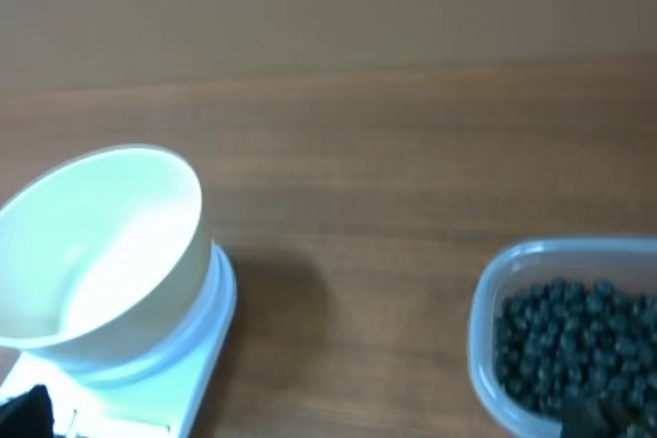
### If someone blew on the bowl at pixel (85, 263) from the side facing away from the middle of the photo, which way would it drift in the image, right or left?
right

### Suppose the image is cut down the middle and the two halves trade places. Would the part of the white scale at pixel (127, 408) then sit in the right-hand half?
yes

